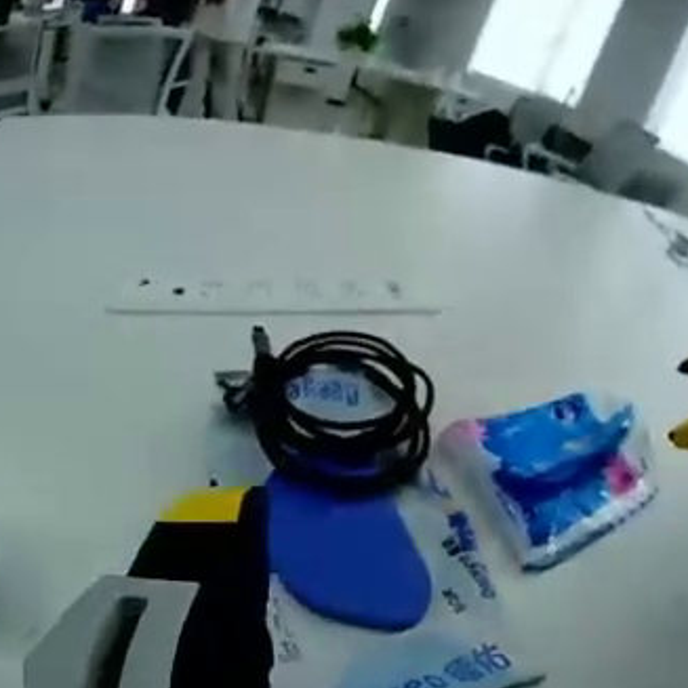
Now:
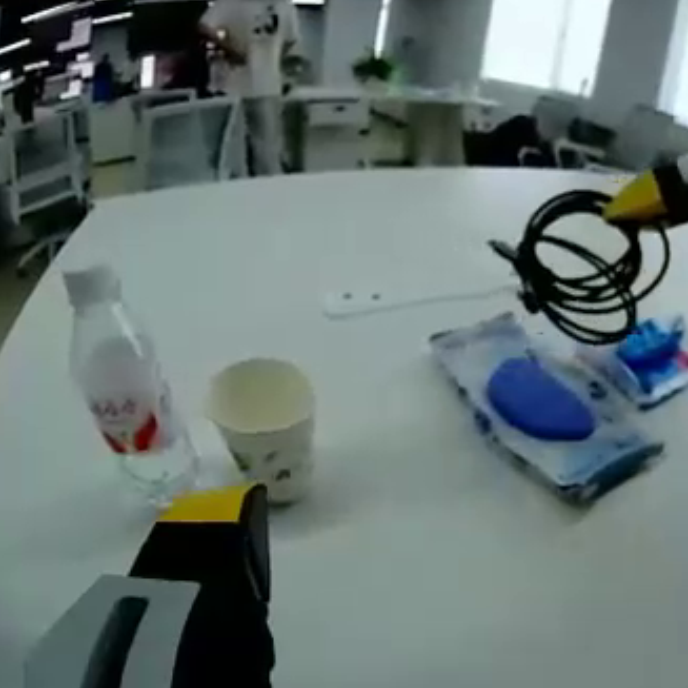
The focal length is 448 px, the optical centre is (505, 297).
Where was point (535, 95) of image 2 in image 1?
[517, 95]
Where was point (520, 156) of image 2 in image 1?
[486, 152]
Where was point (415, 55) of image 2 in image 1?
[408, 36]
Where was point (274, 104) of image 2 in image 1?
[242, 51]
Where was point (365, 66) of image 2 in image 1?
[350, 33]
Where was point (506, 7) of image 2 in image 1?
[509, 2]
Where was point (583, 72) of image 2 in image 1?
[573, 81]
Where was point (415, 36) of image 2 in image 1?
[412, 17]
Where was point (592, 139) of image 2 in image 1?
[566, 150]
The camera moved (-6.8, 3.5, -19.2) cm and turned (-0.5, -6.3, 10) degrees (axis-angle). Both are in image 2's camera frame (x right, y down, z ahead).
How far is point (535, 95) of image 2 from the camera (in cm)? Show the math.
Same point in image 1: (517, 95)
Lens distortion: too large to triangulate
Depth by eye ≈ 357.0 cm
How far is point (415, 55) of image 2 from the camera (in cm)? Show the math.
Same point in image 1: (408, 36)
Lens distortion: too large to triangulate
Depth by eye ≈ 502.8 cm
